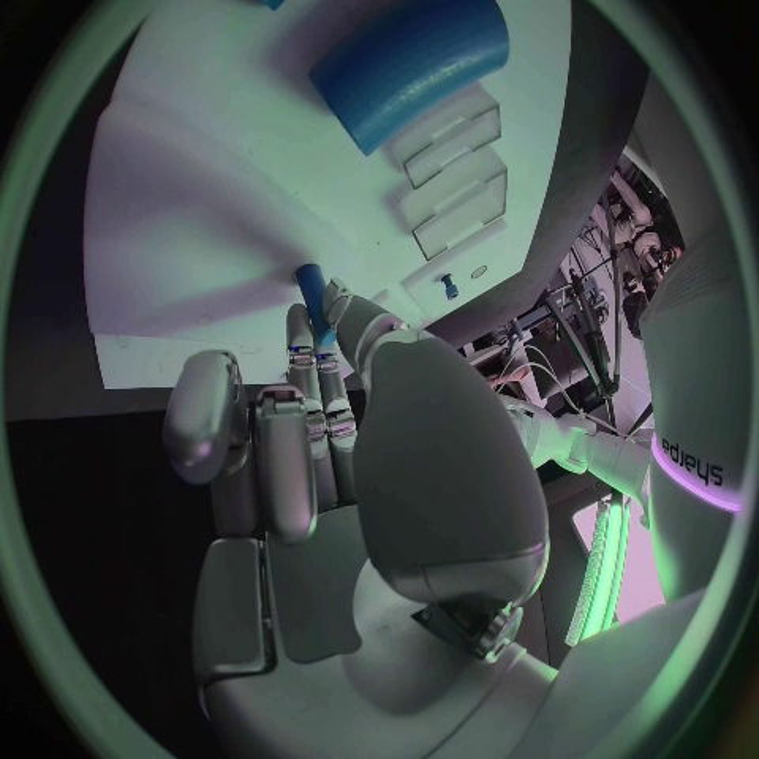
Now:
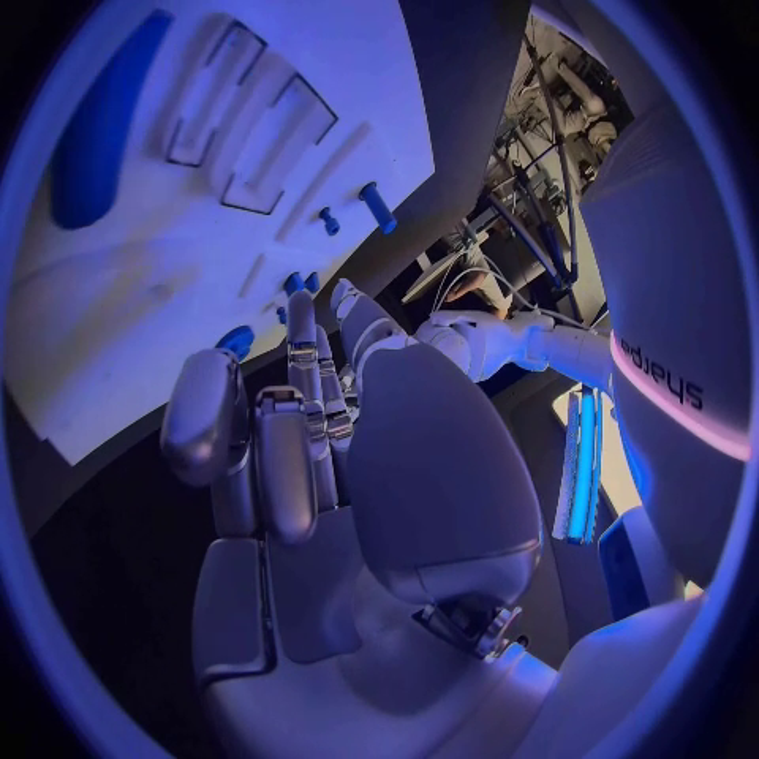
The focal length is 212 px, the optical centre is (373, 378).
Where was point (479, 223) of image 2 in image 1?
[528, 322]
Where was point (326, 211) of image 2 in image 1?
[448, 277]
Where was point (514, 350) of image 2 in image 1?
[558, 448]
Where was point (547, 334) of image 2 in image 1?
[590, 438]
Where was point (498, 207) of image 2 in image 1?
[552, 309]
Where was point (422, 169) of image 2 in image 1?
[514, 267]
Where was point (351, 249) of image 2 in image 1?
[440, 317]
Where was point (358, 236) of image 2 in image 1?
[450, 308]
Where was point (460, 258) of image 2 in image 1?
[503, 352]
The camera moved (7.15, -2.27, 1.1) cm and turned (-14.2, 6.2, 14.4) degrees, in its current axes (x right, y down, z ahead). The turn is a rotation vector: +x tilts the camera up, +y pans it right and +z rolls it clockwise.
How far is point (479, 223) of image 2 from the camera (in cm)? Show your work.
In image 1: (528, 322)
Lens distortion: too large to triangulate
Depth by eye ≈ 105.3 cm
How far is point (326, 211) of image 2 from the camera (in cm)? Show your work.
In image 1: (448, 277)
Lens distortion: too large to triangulate
Depth by eye ≈ 16.9 cm
